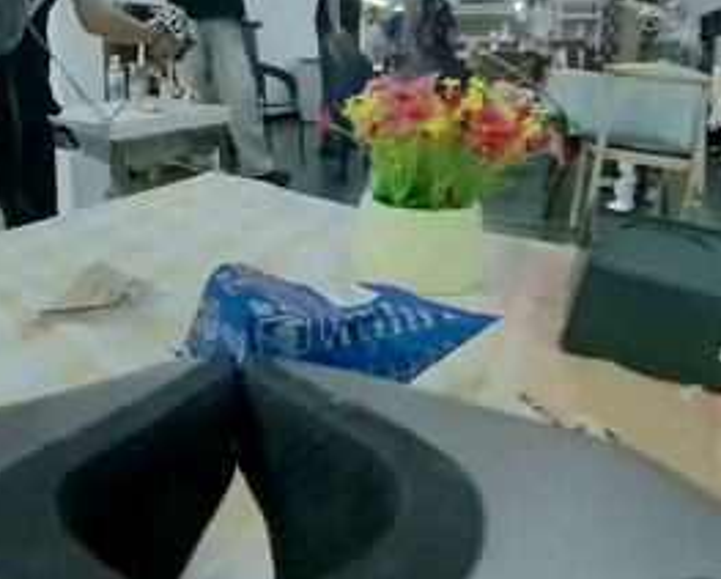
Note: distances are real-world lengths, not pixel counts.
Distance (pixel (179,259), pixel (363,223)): 0.20 m
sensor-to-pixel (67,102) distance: 1.40 m
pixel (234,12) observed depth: 1.66 m
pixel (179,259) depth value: 0.41 m
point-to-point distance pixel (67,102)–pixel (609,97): 2.24 m
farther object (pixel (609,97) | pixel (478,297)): pixel (609,97)
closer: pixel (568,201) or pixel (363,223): pixel (363,223)
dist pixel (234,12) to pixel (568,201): 1.85 m
